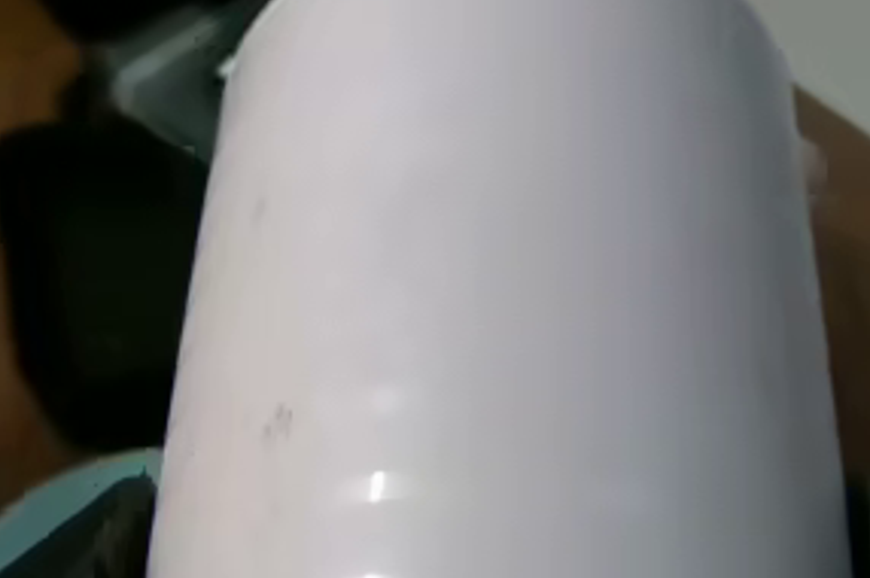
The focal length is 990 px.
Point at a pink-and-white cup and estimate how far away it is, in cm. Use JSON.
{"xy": [503, 330], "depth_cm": 7.7}
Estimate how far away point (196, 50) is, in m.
0.171
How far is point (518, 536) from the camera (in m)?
0.069
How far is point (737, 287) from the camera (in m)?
0.085
